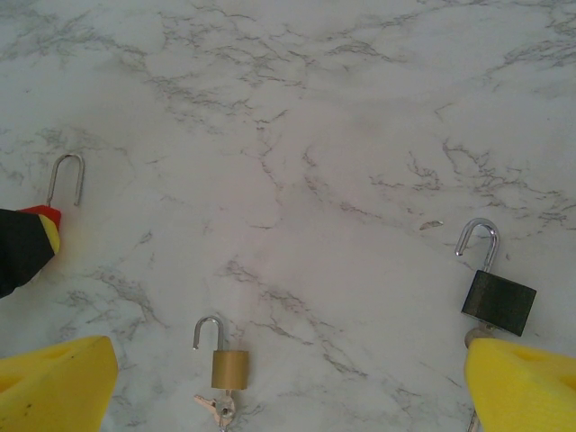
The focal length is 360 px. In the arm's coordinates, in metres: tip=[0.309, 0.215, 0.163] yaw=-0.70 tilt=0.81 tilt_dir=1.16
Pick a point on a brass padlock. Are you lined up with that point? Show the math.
Brass padlock: pixel (230, 364)
Spot straight below the gripper: (357, 349)
Gap right in the image: about -0.083 m
Gap up in the image: about -0.010 m
Image right, in the arm's axes = (cos(yaw), sin(yaw)) = (cos(-0.70), sin(-0.70)) = (0.765, -0.644)
Image up, in the arm's axes = (-sin(yaw), cos(yaw)) = (0.644, 0.765)
Move = gap right * image right + gap up * image up = -0.083 * (0.765, -0.644) + (-0.010) * (0.644, 0.765) = (-0.070, 0.046) m
Target = tip + move = (0.309, 0.215) + (-0.070, 0.046) = (0.239, 0.261) m
Length of the move = sqrt((-0.070)^2 + 0.046^2) = 0.084 m
Lined up (within 0.02 m)? 0.084 >= 0.02, so no
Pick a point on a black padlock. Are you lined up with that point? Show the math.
Black padlock: pixel (499, 301)
Spot straight below the gripper: (357, 349)
Gap right in the image: about 0.084 m
Gap up in the image: about 0.028 m
Image right, in the arm's axes = (cos(yaw), sin(yaw)) = (cos(-0.70), sin(-0.70)) = (0.765, -0.644)
Image up, in the arm's axes = (-sin(yaw), cos(yaw)) = (0.644, 0.765)
Move = gap right * image right + gap up * image up = 0.084 * (0.765, -0.644) + 0.028 * (0.644, 0.765) = (0.082, -0.033) m
Target = tip + move = (0.309, 0.215) + (0.082, -0.033) = (0.391, 0.182) m
Length of the move = sqrt(0.082^2 + (-0.033)^2) = 0.088 m
Lined up (within 0.02 m)? 0.088 >= 0.02, so no
